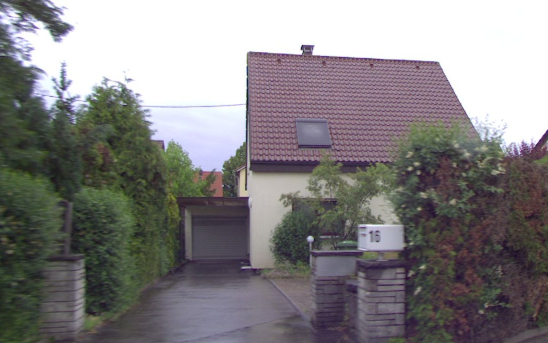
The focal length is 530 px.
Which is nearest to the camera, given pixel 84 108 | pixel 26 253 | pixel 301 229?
pixel 26 253

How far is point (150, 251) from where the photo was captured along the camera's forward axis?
1390 centimetres

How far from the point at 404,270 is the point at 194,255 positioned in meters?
19.4

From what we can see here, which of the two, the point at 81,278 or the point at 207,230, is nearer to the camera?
the point at 81,278

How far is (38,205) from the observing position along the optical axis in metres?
6.51

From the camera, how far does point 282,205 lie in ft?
60.7

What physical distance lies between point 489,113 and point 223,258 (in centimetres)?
1997

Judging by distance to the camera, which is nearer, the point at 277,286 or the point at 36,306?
the point at 36,306

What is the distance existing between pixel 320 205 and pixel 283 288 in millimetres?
4828

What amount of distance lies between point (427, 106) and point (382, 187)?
16.9 m

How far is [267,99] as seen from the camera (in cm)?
2133

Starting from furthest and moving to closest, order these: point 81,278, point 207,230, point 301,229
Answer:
1. point 207,230
2. point 301,229
3. point 81,278

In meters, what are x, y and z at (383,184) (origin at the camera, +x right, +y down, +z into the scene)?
(1.22, 0.14, 5.76)

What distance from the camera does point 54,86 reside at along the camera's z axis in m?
11.7

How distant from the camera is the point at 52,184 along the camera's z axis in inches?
300

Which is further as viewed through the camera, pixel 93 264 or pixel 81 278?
pixel 93 264

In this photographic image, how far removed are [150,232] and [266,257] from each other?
545 centimetres

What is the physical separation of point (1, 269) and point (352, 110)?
16.7 metres

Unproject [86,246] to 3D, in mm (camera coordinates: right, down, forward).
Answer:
(-2947, 1146, 8599)

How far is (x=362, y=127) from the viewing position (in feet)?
66.0

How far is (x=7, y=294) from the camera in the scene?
5.86m

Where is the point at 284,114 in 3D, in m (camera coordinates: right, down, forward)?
(0.46, -2.09, 20.52)

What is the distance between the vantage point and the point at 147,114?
566 inches
